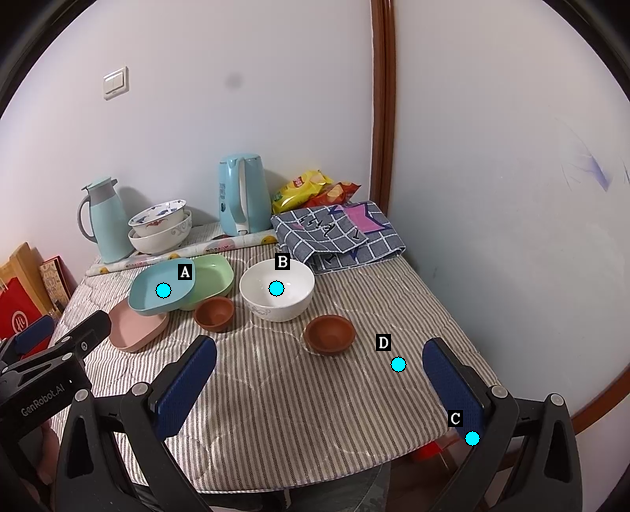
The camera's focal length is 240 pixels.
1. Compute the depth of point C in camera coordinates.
Somewhere near 5.6 centimetres.
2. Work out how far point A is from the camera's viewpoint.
It's about 39.4 centimetres away.
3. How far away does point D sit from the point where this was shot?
The camera is 32.4 centimetres from point D.
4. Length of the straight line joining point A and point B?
My estimate is 22.5 centimetres.
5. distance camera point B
Roughly 42.7 centimetres from the viewpoint.
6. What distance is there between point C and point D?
Close to 28.7 centimetres.
